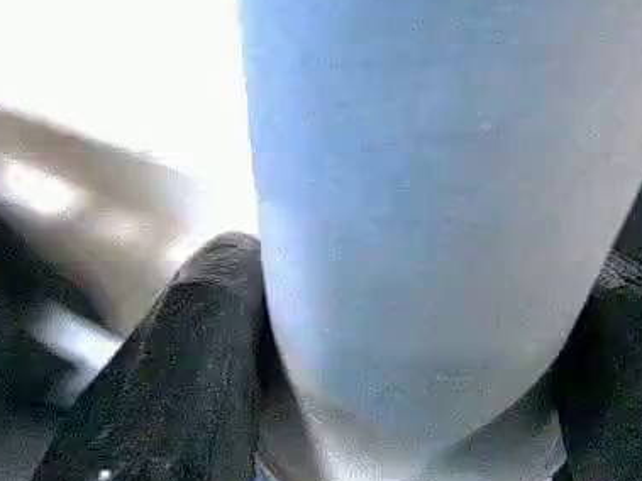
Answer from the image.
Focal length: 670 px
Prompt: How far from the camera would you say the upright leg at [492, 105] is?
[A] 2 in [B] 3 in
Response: [A]

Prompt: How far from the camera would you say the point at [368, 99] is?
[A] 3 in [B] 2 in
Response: [B]

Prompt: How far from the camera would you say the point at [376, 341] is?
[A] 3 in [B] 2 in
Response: [A]

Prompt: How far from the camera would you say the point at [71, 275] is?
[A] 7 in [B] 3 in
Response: [A]

